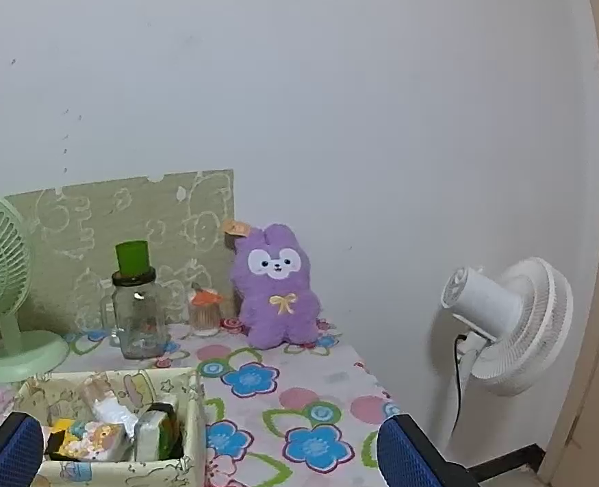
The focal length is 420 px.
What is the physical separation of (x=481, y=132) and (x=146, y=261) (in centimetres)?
76.6

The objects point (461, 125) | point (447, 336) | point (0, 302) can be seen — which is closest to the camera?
point (0, 302)

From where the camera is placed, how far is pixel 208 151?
734 mm

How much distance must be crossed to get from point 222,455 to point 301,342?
0.949 ft

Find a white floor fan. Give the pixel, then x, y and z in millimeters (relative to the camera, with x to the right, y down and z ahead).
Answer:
[511, 324], at (428, 142, 755)

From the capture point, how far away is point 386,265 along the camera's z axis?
2.888 feet

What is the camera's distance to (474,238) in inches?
36.79

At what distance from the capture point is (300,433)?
18.22 inches

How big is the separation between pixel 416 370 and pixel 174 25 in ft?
2.98

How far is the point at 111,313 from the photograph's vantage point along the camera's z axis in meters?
0.74

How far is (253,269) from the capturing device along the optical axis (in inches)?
27.81

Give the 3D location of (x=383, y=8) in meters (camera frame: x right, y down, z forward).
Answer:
(0.193, -0.480, 0.762)

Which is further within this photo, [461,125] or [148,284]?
[461,125]

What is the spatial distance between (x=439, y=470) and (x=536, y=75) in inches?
44.07

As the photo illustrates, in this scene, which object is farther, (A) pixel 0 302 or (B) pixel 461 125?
(B) pixel 461 125

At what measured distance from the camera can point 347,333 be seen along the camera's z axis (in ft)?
2.92

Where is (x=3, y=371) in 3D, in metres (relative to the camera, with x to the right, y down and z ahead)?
(-0.474, 0.200, 0.536)

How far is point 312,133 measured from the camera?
0.78 metres
